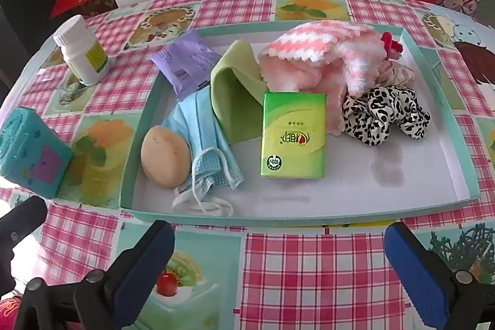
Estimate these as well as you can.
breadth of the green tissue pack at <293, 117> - 4.5 centimeters
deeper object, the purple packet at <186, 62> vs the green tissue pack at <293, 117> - the purple packet
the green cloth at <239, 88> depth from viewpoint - 19.8 centimeters
